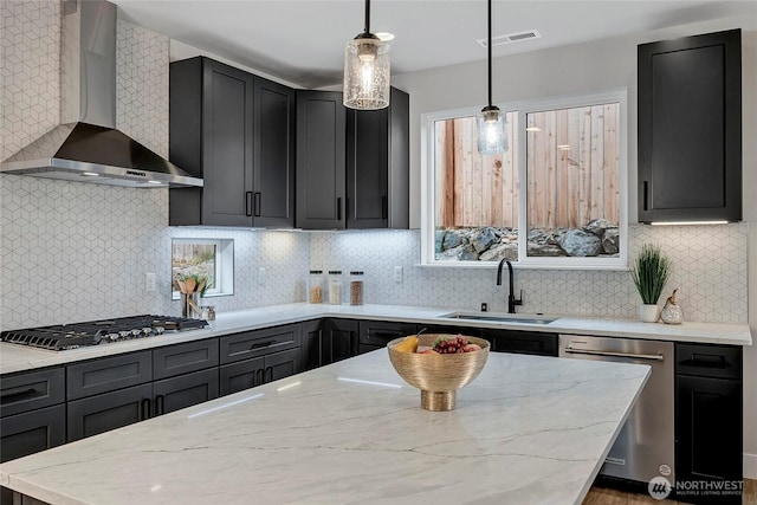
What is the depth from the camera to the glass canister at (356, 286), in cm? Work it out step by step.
Edge pixels: (357, 270), (356, 305)
Real size across the line of sight ≈ 28.1 cm
Apparent size = √((357 - 356)² + (305 - 270)²) = 35 px
Focal length ≈ 580 px
Depth = focal length · real size / apparent size = 580 · 28.1 / 35 = 465.7 cm
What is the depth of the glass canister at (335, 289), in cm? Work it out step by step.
Edge pixels: (335, 270), (335, 304)
Real size across the line of sight ≈ 28.2 cm
Apparent size = 304 - 270 = 34 px
Depth = focal length · real size / apparent size = 580 · 28.2 / 34 = 481.1 cm
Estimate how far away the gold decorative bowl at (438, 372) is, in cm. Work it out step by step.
Edge pixels: (387, 350), (490, 350)
Real size across the line of sight ≈ 28.5 cm
Apparent size = 490 - 387 = 103 px
Depth = focal length · real size / apparent size = 580 · 28.5 / 103 = 160.5 cm
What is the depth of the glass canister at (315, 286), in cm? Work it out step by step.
Edge pixels: (316, 269), (315, 303)
Real size across the line of sight ≈ 29.2 cm
Apparent size = √((316 - 315)² + (303 - 269)²) = 34 px
Depth = focal length · real size / apparent size = 580 · 29.2 / 34 = 498.1 cm
